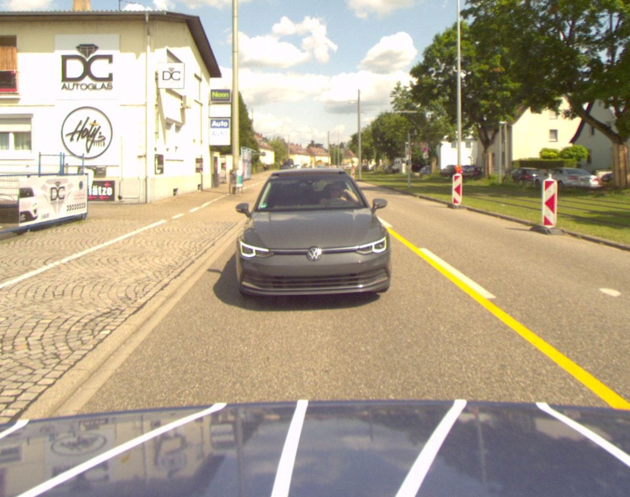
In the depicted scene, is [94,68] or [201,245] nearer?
[201,245]

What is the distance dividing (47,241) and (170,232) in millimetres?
2656

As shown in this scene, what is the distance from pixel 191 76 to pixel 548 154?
38.6 meters

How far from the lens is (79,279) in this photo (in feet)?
22.2

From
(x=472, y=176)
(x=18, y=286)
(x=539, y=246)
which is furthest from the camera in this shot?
(x=472, y=176)

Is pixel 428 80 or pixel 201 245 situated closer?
pixel 201 245

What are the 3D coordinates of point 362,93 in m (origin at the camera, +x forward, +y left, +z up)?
(50.53, -5.28, 17.48)

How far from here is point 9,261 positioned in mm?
7899

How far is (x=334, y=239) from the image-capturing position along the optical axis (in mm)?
5205

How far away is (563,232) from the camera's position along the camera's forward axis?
433 inches

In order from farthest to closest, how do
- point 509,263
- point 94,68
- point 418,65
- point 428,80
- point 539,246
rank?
point 418,65 → point 428,80 → point 94,68 → point 539,246 → point 509,263

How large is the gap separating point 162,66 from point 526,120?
53.7 meters

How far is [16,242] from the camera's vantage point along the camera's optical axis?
31.8 feet

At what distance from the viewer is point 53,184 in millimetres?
10661

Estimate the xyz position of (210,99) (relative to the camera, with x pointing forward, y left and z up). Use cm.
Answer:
(2720, 641, 910)

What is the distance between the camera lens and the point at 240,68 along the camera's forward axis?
21.9 meters

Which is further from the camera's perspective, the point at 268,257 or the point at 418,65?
the point at 418,65

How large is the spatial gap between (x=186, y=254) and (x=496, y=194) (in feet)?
69.4

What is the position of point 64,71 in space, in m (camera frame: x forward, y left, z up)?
(16.60, 9.53, 6.66)

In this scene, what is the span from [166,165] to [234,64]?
6935 mm

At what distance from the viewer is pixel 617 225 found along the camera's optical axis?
42.1 feet

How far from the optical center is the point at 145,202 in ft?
57.8

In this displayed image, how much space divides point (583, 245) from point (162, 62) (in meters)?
15.9
